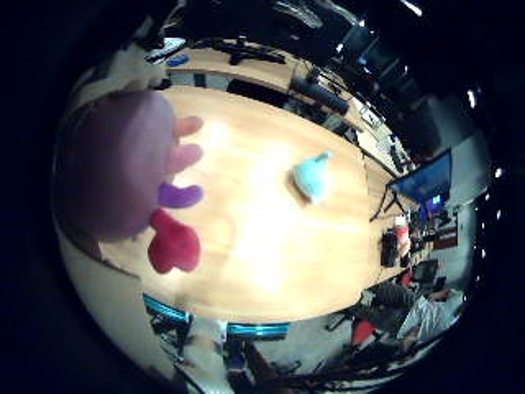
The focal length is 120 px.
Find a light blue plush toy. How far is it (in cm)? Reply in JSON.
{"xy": [309, 173], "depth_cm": 31.1}
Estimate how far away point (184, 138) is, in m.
0.320
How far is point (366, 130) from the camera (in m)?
0.778
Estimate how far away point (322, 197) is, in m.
0.330
